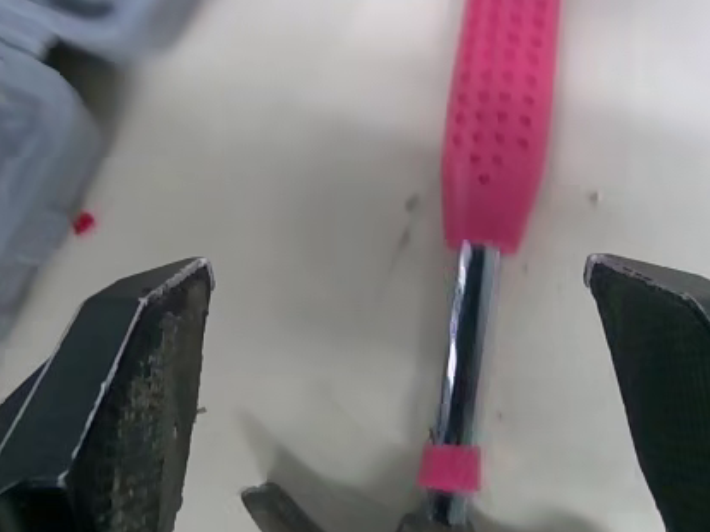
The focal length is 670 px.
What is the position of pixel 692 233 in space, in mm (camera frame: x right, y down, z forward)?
(70, -7, 142)

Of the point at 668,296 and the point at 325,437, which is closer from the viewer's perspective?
the point at 668,296

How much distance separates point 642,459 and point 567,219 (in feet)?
0.222

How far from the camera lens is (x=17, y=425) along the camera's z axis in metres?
0.061

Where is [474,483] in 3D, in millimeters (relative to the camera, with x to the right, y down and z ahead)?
(24, 43, 135)

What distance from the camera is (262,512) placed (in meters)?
0.142

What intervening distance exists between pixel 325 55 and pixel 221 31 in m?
0.028

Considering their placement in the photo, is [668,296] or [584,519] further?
[584,519]

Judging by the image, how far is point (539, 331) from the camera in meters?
0.143

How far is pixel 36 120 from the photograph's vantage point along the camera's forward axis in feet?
0.506

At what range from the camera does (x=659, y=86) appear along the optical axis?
0.148 metres

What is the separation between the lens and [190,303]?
92 mm

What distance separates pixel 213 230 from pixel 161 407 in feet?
0.277

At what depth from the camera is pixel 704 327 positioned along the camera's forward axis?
7.3cm

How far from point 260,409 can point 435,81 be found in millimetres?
84

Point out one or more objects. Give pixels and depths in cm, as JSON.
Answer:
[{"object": "hammer", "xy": [497, 171], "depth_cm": 14.2}]

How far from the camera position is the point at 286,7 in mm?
164

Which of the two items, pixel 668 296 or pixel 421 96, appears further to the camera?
pixel 421 96
